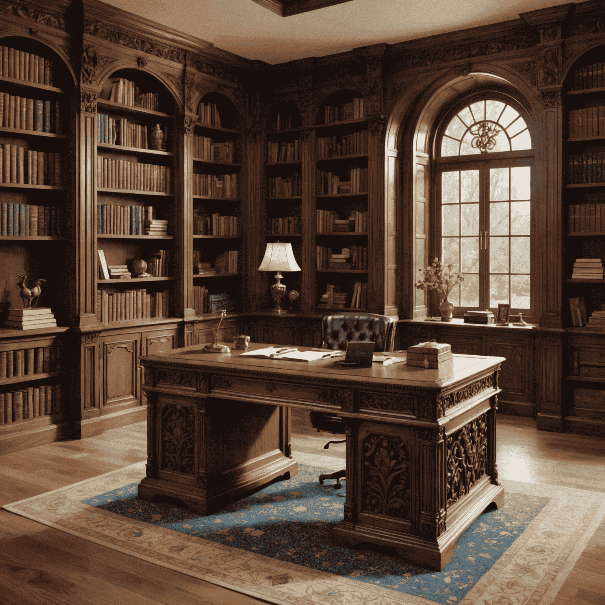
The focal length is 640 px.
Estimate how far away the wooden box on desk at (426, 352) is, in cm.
336.5
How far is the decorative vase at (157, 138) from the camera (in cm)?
594.5
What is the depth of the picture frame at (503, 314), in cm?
597.3
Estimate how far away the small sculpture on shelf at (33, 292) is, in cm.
497.7
